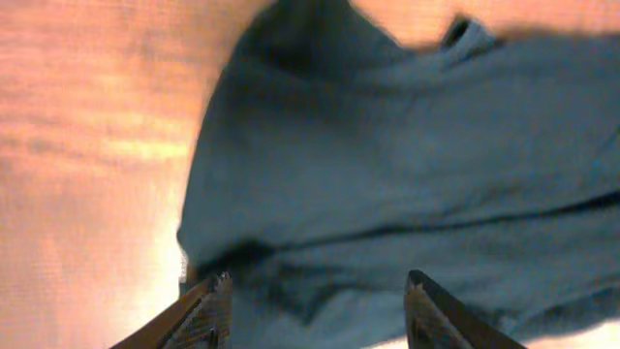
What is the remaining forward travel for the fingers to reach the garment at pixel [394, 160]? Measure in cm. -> 12.4 centimetres
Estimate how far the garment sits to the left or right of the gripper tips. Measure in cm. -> 5.6 centimetres to the right
